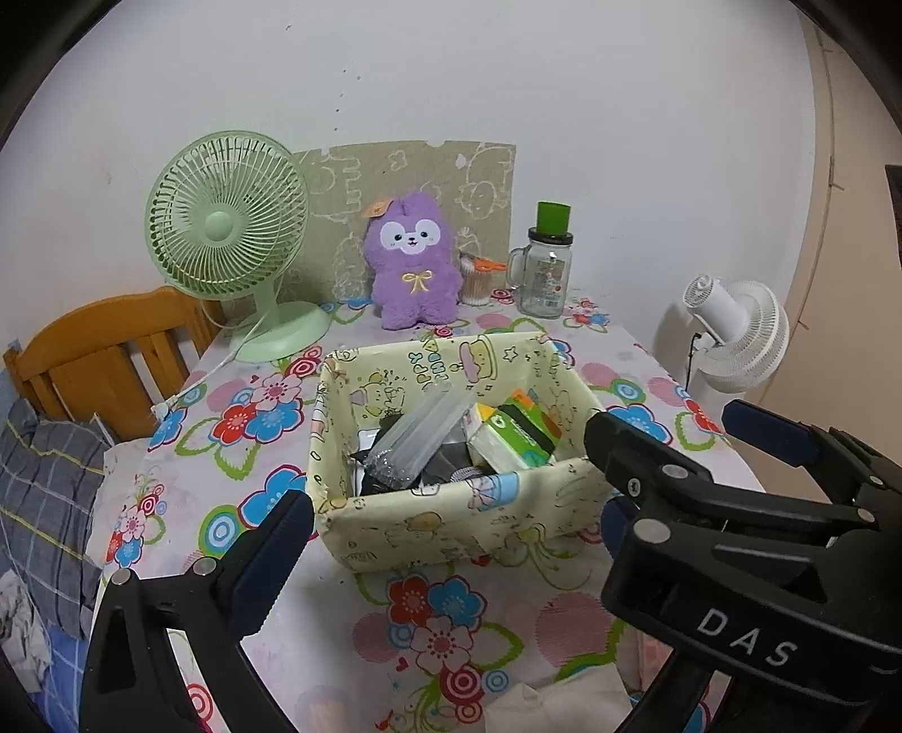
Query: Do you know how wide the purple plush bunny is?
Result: About 12.0 cm
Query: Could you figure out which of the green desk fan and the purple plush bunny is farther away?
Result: The purple plush bunny
